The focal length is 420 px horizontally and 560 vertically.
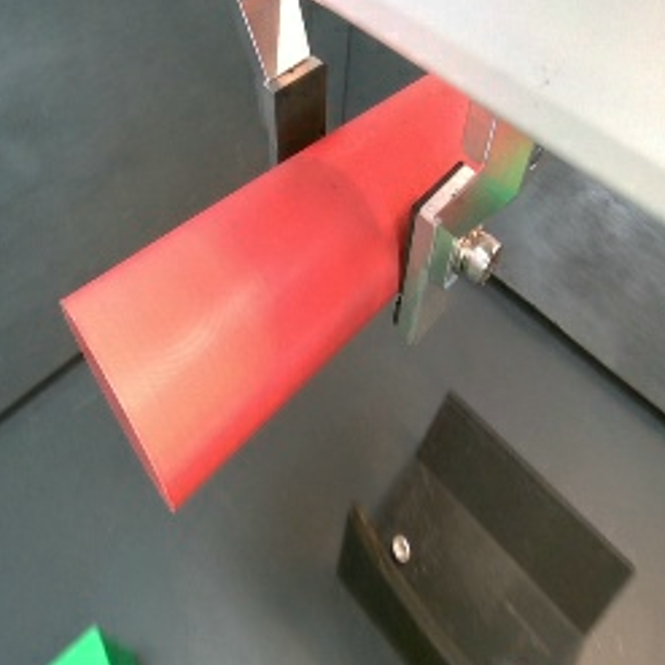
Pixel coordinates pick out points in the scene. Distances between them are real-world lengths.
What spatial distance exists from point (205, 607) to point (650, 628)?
25.7 centimetres

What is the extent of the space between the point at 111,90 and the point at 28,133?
61mm

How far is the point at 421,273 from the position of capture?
0.405 ft

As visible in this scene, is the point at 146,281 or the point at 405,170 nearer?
the point at 146,281

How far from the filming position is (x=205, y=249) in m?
0.111

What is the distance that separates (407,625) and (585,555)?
11.1 cm

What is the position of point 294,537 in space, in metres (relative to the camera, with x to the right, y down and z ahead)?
(-0.023, 0.094, 0.257)

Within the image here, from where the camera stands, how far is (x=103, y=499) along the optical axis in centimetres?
26.0

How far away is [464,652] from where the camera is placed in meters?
0.226

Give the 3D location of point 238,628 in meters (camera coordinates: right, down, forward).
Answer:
(-0.052, 0.124, 0.231)

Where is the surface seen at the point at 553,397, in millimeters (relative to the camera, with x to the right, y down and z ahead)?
(167, 37, 319)

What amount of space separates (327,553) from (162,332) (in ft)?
0.620

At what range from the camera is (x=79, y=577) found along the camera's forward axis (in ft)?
0.781

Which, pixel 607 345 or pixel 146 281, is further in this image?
pixel 607 345

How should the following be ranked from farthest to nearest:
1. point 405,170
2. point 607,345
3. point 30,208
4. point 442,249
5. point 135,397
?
point 607,345
point 30,208
point 405,170
point 442,249
point 135,397

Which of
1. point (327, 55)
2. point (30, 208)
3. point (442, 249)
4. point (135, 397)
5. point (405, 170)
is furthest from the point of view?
point (327, 55)

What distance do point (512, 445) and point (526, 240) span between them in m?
0.133

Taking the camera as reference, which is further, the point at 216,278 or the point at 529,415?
the point at 529,415

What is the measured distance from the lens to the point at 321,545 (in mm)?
256

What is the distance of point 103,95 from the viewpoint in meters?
0.304

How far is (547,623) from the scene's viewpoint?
0.236m

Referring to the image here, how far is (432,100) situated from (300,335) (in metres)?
0.094

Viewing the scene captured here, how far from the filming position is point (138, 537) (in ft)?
0.823
